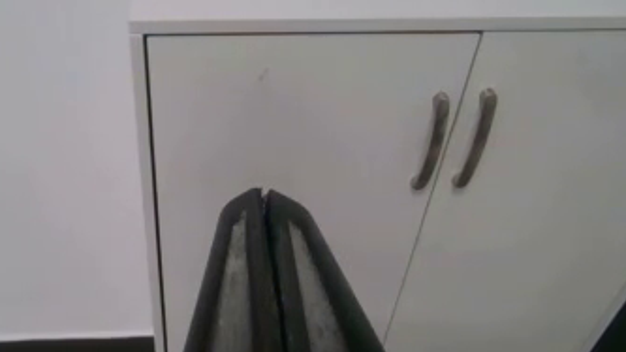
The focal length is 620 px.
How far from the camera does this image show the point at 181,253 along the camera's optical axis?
1.834ft

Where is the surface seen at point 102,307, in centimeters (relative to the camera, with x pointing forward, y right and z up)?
(99.7, -36.0, -22.4)

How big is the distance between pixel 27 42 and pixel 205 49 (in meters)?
0.373

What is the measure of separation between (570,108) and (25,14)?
571 millimetres

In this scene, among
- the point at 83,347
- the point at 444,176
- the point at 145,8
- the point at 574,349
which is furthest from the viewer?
the point at 83,347

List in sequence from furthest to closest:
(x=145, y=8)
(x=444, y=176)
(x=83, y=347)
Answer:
(x=83, y=347), (x=444, y=176), (x=145, y=8)

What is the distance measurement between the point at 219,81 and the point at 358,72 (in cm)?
10.6

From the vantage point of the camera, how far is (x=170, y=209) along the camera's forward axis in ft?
1.720

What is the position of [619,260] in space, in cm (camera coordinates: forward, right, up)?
(68.3, 31.2, -9.0)

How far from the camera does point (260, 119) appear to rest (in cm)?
49.2

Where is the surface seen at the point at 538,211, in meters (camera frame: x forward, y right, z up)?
(0.620, 0.209, -0.036)

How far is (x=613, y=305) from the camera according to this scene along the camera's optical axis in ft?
2.375

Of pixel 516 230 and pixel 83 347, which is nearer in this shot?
pixel 516 230

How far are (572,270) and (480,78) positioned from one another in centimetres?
27.7

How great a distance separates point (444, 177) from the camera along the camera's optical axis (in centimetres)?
57.5

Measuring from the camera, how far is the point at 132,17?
16.48 inches

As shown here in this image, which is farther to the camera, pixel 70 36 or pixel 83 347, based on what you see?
pixel 83 347

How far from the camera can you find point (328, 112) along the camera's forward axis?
1.649 ft

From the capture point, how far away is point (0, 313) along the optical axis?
37.91 inches

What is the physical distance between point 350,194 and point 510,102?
14.8cm

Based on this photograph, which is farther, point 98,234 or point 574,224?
point 98,234

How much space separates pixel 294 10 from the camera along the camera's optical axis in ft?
1.506

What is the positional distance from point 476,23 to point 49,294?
78.8cm
